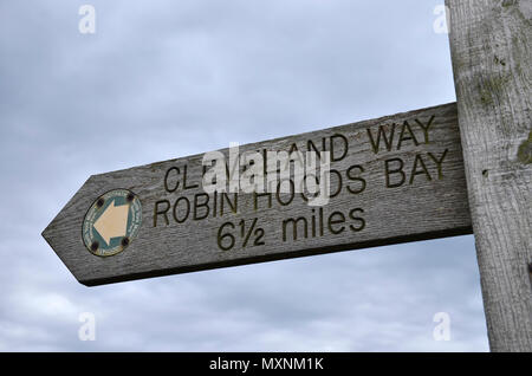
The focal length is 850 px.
Q1. camera to the circular acorn waymark badge at (112, 222) distance pls
In inches, please.
A1. 34.3 inches

Q2. I want to know how far point (313, 159) is from the camera. In inches, please.
A2. 31.8 inches

Q3. At what distance from the camera does point (419, 180) appear in inches?
A3. 30.0 inches

Q4. Judging from the image, how far is point (313, 159) from the circular acorn waymark badge at (112, 222) in inches?
A4. 8.8 inches

Q5. Give me the range from the camera to point (507, 49). In inches, please.
A5. 28.7 inches

